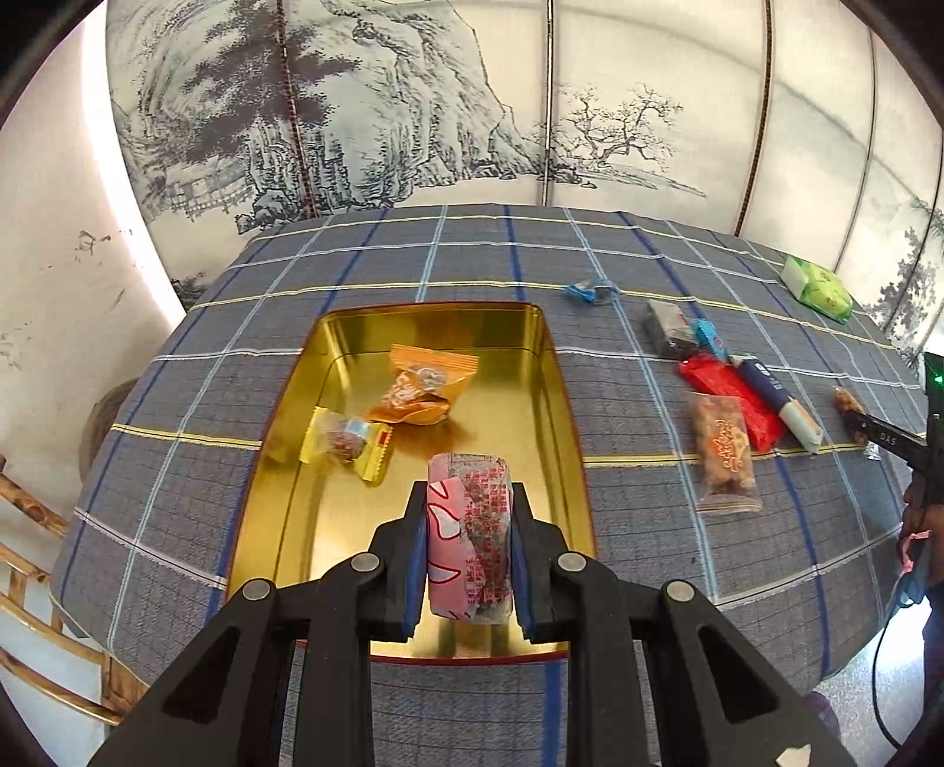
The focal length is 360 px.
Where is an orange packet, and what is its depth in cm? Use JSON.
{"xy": [430, 379], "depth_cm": 23.4}
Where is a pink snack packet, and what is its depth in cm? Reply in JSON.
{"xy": [466, 488], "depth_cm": 10.6}
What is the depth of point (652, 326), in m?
0.308
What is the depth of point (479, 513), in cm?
10.2
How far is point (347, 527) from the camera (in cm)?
20.7
